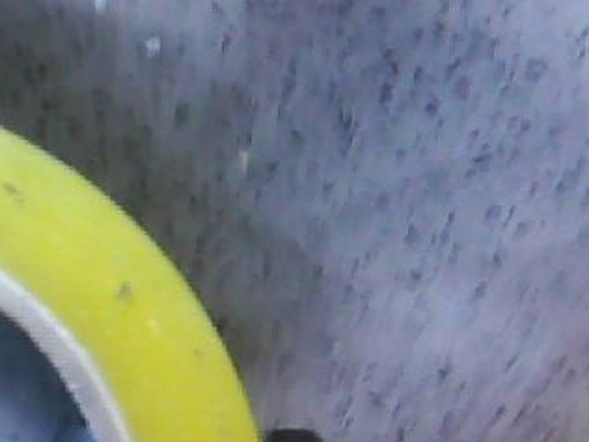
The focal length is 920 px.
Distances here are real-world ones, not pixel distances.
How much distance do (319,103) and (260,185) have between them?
0.02m

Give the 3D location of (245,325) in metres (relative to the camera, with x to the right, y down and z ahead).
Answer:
(-0.008, 0.016, 0.143)

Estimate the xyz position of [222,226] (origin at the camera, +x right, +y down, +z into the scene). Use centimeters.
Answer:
(-1.1, 0.1, 14.2)

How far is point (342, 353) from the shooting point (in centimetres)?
14.7

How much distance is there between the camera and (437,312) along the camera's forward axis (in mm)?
152

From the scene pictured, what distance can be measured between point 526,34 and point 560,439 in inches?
2.62

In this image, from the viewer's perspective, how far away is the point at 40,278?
9.4 centimetres

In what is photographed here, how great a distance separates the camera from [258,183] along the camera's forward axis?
144 millimetres

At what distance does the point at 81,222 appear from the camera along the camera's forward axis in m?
0.10

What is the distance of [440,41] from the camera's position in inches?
6.05

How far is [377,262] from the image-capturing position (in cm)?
14.9

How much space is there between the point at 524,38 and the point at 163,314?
8.8 cm

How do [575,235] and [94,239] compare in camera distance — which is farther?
[575,235]

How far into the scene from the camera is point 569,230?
15.9 cm

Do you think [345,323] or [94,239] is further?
[345,323]

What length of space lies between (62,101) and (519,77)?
0.07 metres

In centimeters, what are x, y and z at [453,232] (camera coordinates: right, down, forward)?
(2.6, 0.2, 15.3)

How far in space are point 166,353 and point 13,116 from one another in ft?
0.19

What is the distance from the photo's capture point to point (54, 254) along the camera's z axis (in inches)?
3.73

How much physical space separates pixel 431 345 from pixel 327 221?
0.03 metres
